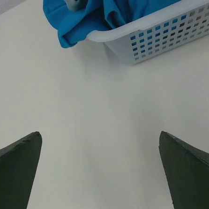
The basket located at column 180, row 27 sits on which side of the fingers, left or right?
The basket located at column 180, row 27? right.
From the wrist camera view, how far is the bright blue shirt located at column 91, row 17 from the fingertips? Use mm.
Around 142 mm to the bright blue shirt located at column 91, row 17.
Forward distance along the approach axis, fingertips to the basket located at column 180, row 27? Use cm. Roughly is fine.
Approximately 16 cm.
